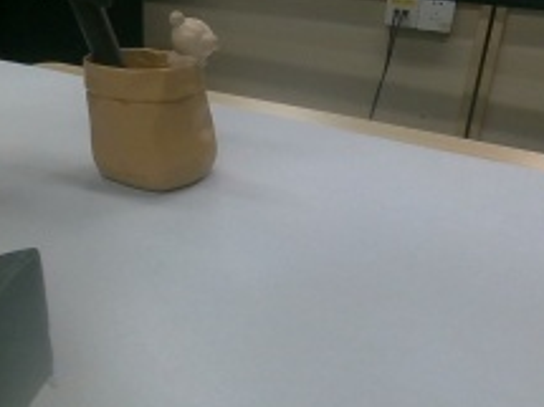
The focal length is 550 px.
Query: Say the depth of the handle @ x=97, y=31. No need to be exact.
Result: Roughly 14in from the viewpoint.
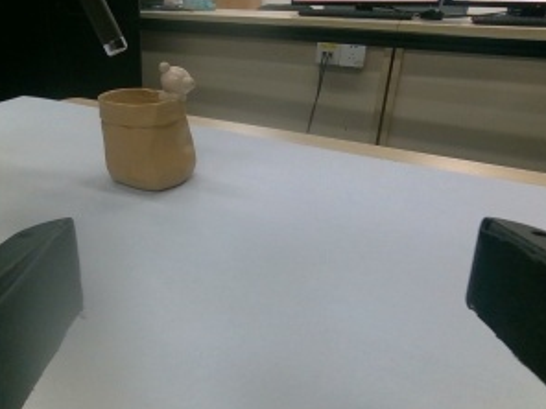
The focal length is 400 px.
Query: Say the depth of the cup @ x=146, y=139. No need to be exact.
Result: Roughly 13in from the viewpoint.
